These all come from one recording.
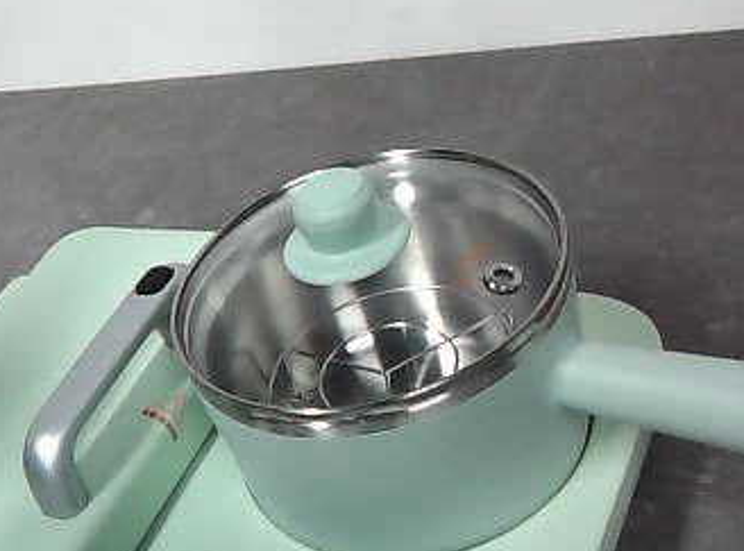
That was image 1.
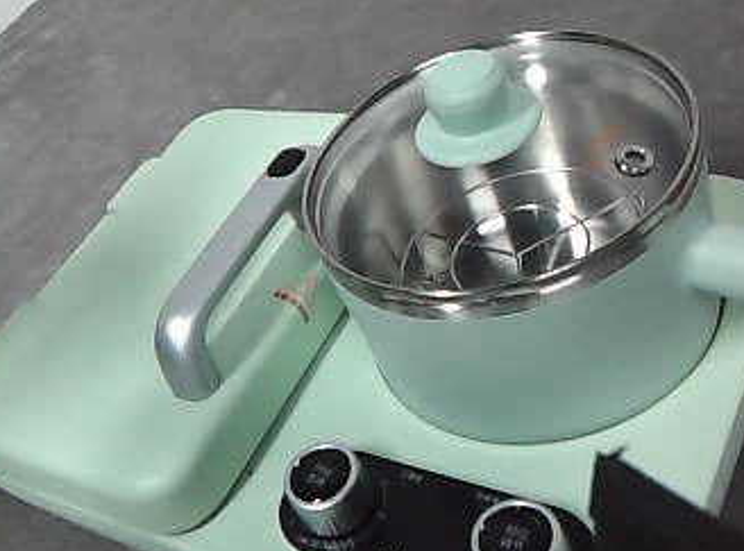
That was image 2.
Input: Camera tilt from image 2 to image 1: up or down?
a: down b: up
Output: b: up
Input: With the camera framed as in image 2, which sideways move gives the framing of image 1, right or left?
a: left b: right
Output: b: right
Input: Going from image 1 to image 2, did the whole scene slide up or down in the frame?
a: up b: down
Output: a: up
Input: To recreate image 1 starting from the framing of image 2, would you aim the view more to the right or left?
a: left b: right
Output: b: right
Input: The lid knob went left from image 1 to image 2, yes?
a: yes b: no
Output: b: no
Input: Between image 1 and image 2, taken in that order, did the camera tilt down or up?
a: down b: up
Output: a: down
